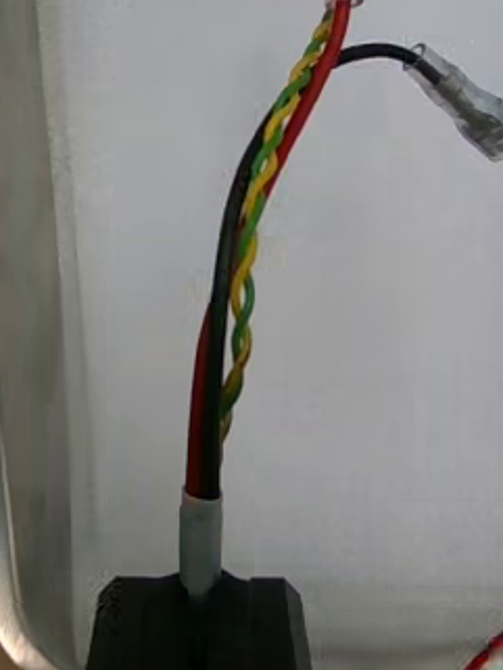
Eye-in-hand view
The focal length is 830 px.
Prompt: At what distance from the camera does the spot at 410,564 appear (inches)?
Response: Depth: 8.7 in.

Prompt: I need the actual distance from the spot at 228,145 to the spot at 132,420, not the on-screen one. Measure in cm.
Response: Around 7.6 cm.

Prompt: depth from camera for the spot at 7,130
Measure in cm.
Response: About 18.7 cm from the camera.

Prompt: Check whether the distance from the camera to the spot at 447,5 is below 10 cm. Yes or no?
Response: no

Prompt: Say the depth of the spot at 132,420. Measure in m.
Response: The spot at 132,420 sits about 0.219 m away.

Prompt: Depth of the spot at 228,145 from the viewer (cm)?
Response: Looks like 19.5 cm.

